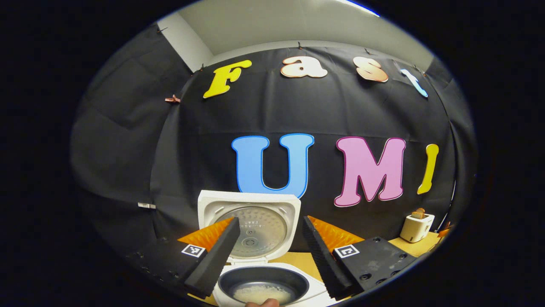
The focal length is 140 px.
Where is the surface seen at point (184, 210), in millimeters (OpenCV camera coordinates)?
(-448, 304, 534)

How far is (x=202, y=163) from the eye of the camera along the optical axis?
56.7cm

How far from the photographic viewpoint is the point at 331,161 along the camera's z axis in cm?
46.3

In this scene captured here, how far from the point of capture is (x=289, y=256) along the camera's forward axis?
490 millimetres

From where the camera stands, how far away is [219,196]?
0.733 ft

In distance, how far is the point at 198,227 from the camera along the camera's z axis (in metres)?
0.529

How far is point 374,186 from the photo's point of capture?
0.414 m

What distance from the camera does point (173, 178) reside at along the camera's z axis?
1.829 feet

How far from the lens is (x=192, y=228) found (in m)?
0.516

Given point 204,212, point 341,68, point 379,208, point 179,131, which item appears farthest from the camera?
point 179,131

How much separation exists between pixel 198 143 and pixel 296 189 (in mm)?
510

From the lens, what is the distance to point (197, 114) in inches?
25.06

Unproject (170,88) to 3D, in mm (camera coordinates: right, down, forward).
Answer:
(-679, -526, 600)

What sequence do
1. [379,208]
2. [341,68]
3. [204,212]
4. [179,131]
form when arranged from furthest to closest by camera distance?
[179,131], [341,68], [379,208], [204,212]

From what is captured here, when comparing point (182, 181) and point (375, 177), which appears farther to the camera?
point (182, 181)

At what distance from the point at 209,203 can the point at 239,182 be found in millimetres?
298

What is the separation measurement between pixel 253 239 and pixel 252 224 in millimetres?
55

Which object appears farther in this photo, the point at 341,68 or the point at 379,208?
the point at 341,68

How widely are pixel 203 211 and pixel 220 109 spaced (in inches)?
22.16

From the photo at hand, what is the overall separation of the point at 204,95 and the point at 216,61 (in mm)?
474

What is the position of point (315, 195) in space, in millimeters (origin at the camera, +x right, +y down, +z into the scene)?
(157, 157, 466)

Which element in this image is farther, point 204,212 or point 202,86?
point 202,86

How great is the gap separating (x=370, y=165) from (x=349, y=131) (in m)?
0.170
